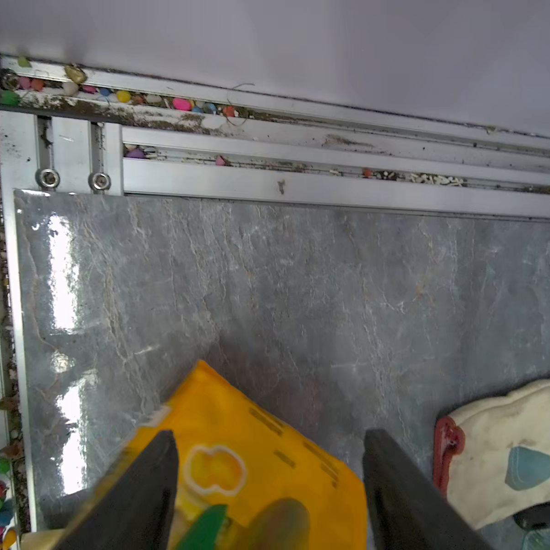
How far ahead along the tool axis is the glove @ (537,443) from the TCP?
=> Around 13.4 cm forward.
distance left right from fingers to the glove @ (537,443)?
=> Around 26.4 cm right.
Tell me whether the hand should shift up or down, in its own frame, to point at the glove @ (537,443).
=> It's down in the gripper's frame.
